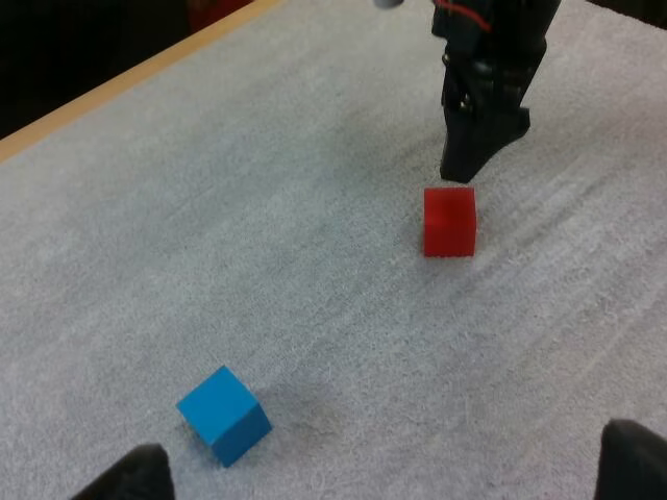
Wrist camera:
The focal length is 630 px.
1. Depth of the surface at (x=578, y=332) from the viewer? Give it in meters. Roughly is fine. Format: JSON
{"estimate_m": 0.40}
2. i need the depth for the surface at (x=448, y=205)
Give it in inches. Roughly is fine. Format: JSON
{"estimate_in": 17}
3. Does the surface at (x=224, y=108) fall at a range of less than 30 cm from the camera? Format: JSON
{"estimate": false}
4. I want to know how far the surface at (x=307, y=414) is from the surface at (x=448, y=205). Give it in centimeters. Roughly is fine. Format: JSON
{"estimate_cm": 17}
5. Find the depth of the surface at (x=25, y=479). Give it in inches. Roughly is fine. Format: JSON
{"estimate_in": 15}
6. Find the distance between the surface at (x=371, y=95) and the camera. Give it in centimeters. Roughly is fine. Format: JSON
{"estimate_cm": 58}
